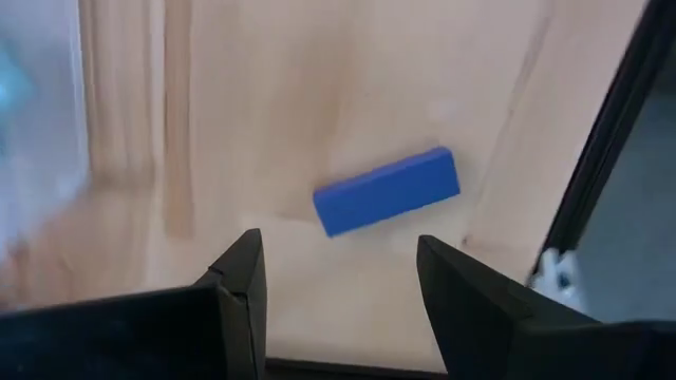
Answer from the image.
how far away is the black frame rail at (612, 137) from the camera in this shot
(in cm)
19 centimeters
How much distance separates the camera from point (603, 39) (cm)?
17 centimeters
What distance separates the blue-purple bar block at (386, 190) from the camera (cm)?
18 centimeters
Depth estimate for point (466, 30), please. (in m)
0.17 meters
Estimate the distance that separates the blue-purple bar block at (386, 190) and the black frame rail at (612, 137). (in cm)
13 centimeters
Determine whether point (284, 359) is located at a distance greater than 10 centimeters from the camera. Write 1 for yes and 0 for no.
1
